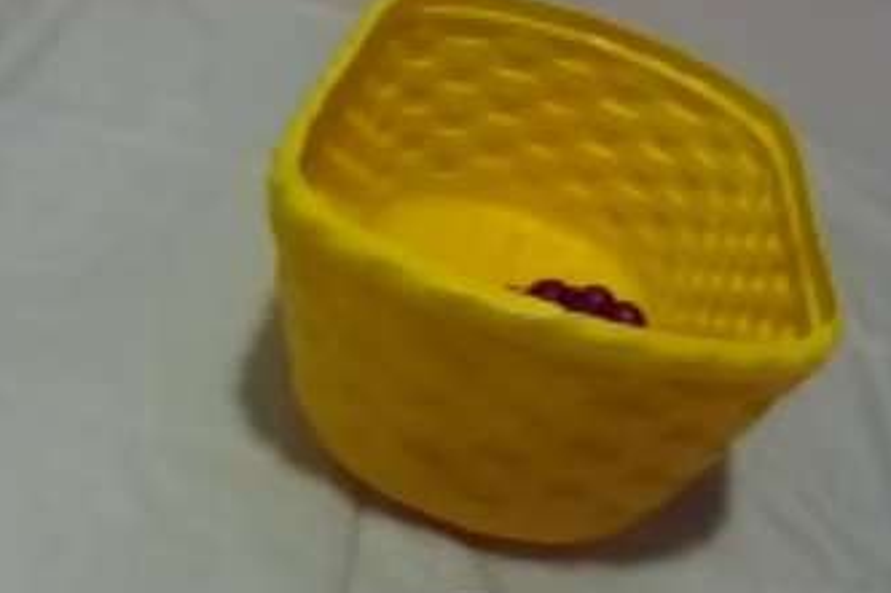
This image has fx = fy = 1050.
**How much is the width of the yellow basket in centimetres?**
16.0 cm, roughly.

